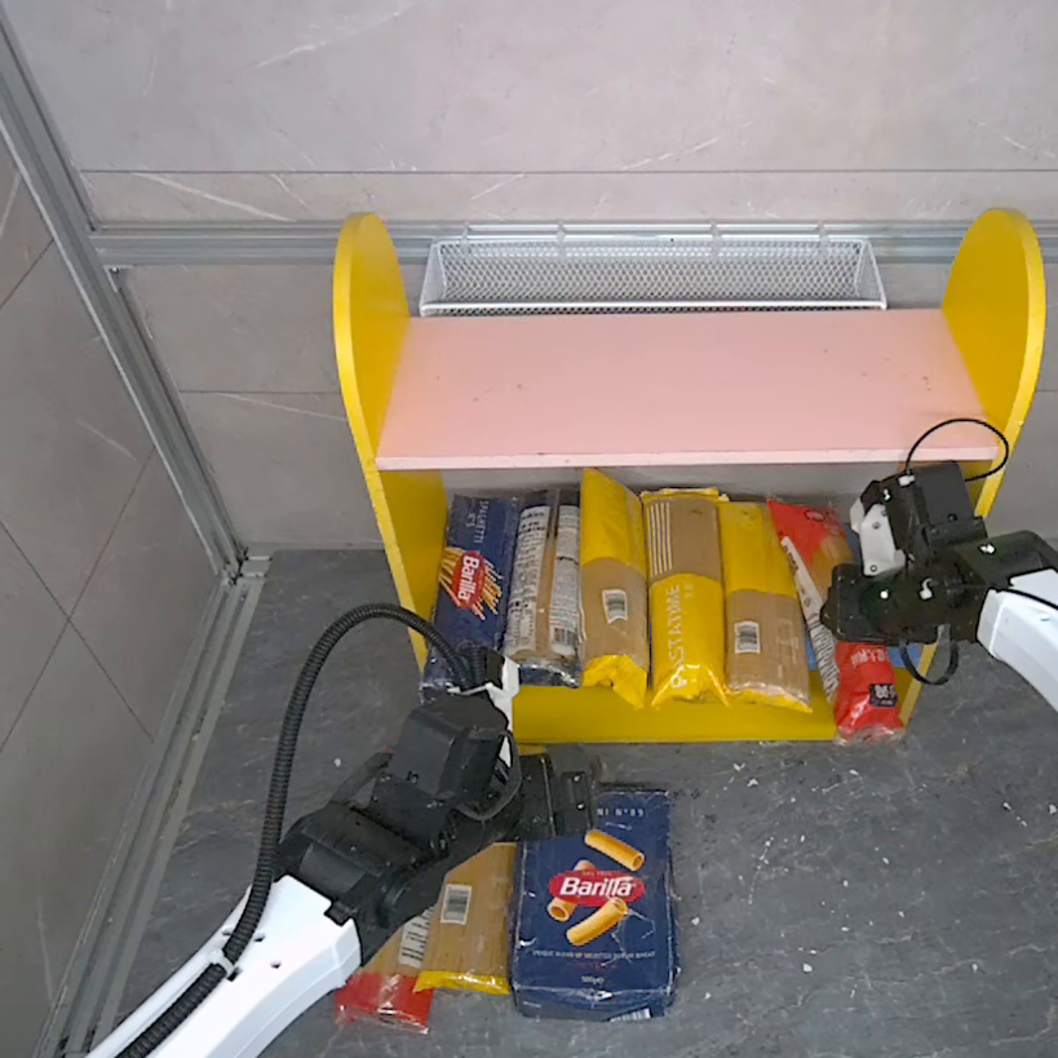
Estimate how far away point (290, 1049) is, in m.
0.839
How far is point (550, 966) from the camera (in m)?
0.827
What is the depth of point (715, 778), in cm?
101.5
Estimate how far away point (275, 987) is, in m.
0.482
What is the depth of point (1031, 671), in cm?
62.9
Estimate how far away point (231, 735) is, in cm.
105.9
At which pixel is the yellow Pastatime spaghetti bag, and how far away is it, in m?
(686, 530), 1.023 m
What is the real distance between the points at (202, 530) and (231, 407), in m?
0.190
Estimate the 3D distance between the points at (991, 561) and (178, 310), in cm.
86.3
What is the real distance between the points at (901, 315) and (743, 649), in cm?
34.1
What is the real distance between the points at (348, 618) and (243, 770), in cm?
52.4
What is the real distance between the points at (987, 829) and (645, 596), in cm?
43.2
